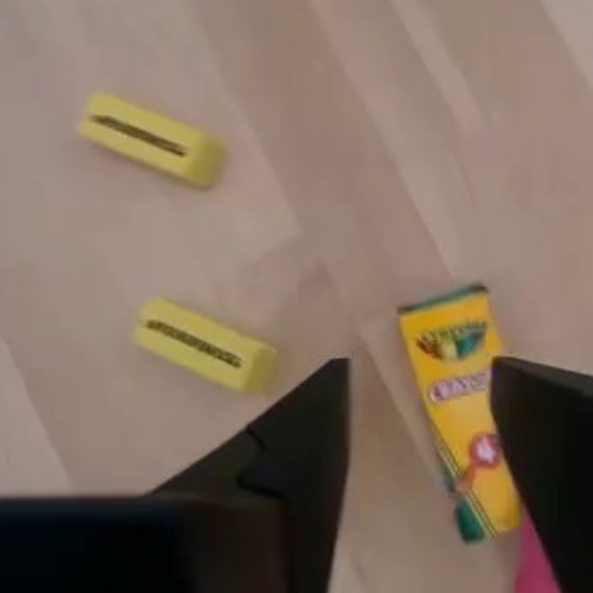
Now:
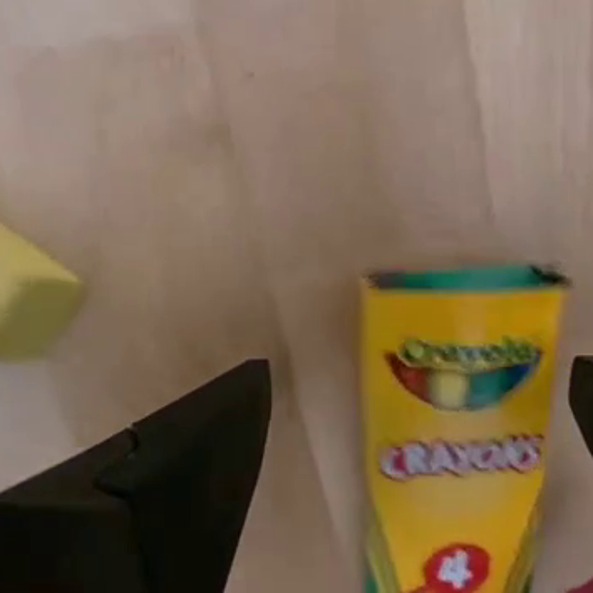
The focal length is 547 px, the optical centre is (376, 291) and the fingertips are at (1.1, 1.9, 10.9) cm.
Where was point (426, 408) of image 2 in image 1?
[441, 363]
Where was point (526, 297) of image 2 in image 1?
[471, 299]
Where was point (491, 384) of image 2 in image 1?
[468, 344]
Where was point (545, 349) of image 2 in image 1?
[487, 321]
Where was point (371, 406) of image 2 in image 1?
[416, 367]
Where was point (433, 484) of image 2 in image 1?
[457, 402]
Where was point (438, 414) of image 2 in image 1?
[448, 365]
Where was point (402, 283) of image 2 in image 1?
[415, 308]
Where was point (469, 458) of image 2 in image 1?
[471, 384]
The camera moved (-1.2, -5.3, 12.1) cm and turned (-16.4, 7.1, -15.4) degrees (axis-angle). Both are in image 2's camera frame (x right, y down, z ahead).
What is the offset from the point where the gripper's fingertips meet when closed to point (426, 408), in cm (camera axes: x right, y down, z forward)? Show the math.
Same point in image 1: (441, 363)
Lens distortion: small
Corrected for the turn = (441, 363) rotated by (16.4, -7.1, 15.4) degrees = (373, 213)
Shift in y = 213 − 408 = -195 px
Pixels from centre = 213 − 291 = -78 px
Depth = (focal length × move down − pixels from centre × move ahead) / shift = (547 × (-5.3) − (-78) × 12.1) / (-195) = (-2899.1 − (-943.8)) / (-195) = -1955.3 / (-195) = 10.0 cm
Right of the camera = (x − centre x) × depth / focal length = (426 − 376) × 10.0 / 547 = 0.9 cm
Down from the camera = (y − centre y) × depth / focal length = (408 − 291) × 10.0 / 547 = 2.1 cm
Offset = (right, down, depth) − fingertips = (0.9, 2.1, 10.0) − (1.1, 1.9, 10.9) = (-0.2, 0.2, -0.9) cm
Between the fingers? yes
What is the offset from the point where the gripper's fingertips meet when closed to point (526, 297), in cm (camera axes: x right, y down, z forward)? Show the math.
Same point in image 1: (471, 299)
Lens distortion: small
Corrected for the turn = (471, 299) rotated by (16.4, -7.1, 15.4) degrees = (420, 158)
Shift in y = 158 − 297 = -139 px
Pixels from centre = 158 − 291 = -133 px
Depth = (focal length × move down − pixels from centre × move ahead) / shift = (547 × (-5.3) − (-133) × 12.1) / (-139) = (-2899.1 − (-1609.3)) / (-139) = -1289.8 / (-139) = 9.3 cm
Right of the camera = (x − centre x) × depth / focal length = (526 − 376) × 9.3 / 547 = 2.6 cm
Down from the camera = (y − centre y) × depth / focal length = (297 − 291) × 9.3 / 547 = 0.1 cm
Offset = (right, down, depth) − fingertips = (2.6, 0.1, 9.3) − (1.1, 1.9, 10.9) = (1.5, -1.8, -1.6) cm
Between the fingers? no
